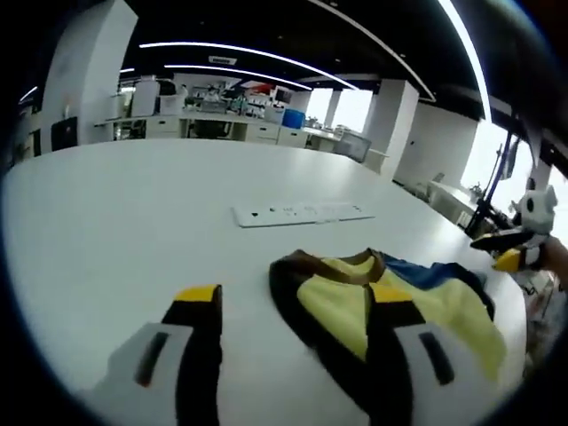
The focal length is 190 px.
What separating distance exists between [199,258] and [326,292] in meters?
0.140

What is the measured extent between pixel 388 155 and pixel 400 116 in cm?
100.5

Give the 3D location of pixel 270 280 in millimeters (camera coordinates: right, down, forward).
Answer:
(-22, 73, 181)

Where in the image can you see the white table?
(115, 222)

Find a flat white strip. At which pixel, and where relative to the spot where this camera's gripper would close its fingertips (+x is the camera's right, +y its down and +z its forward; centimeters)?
(302, 212), offset (2.1, -4.3, 20.9)

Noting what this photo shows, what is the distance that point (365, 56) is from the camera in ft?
9.175

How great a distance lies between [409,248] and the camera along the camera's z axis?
30.8cm

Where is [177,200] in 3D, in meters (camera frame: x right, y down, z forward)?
(-0.190, -0.014, 0.271)

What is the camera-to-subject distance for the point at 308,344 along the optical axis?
0.424ft

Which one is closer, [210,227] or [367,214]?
[210,227]

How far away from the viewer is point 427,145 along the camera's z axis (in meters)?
3.701

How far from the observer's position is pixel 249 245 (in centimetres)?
22.7

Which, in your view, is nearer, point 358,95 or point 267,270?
point 267,270

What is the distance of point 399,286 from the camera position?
205 millimetres

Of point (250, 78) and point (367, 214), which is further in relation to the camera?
point (250, 78)

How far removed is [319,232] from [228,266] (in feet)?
0.502

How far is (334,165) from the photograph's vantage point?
75.4 cm

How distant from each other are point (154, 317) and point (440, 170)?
17.040 feet

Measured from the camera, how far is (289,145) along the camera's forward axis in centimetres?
228.7
